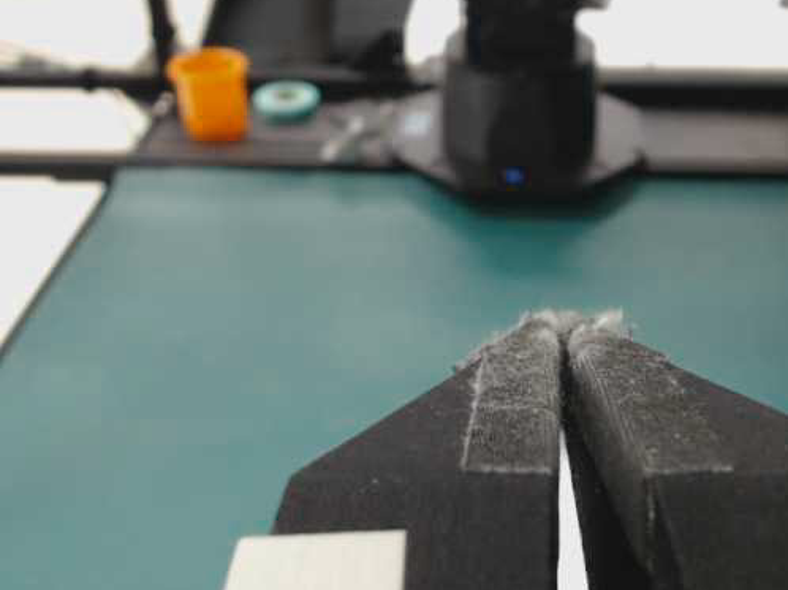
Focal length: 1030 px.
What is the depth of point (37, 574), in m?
0.47
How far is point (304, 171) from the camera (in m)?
0.83
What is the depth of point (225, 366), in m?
0.61
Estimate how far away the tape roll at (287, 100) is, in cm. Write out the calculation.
Actual size ~ 5.9 cm
Edge pixels: (252, 102), (320, 102)
Apparent size = 320 - 252 = 68 px
Depth = focal length * actual size / apparent size = 1030 * 5.9 / 68 = 89.4 cm
